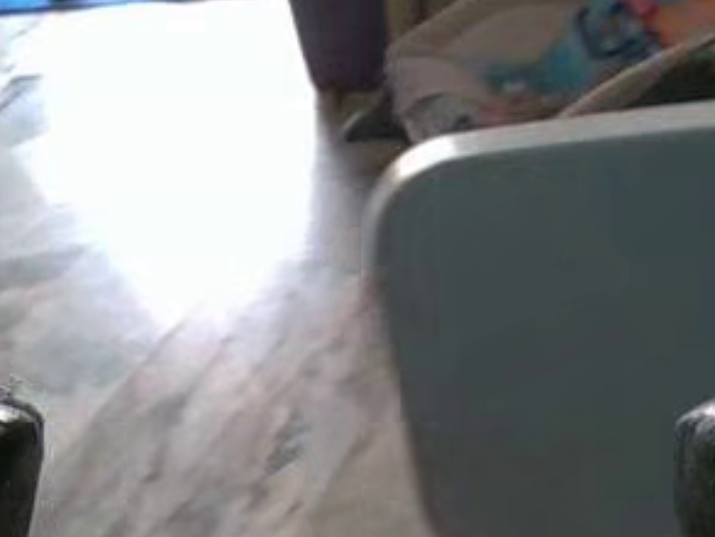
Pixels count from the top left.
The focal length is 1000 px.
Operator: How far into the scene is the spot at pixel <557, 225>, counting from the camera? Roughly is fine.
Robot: 361 millimetres
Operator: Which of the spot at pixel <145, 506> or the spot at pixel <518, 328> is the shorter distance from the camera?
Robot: the spot at pixel <518, 328>
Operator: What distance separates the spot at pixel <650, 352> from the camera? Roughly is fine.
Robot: 380 millimetres
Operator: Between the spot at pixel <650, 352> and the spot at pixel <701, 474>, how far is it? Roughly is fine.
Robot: 292 millimetres
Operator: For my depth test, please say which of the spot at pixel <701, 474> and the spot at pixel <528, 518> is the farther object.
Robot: the spot at pixel <528, 518>
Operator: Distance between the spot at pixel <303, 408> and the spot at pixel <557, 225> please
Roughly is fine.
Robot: 833 millimetres
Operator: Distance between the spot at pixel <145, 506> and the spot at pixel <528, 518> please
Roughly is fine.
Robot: 725 millimetres
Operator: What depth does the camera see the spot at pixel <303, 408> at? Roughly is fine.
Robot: 1163 millimetres
